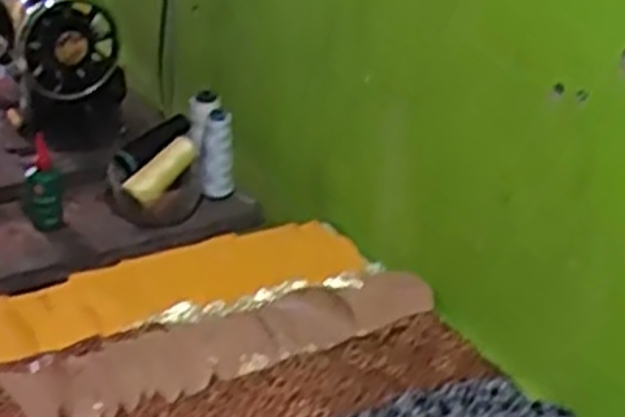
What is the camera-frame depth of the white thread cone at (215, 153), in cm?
119.6
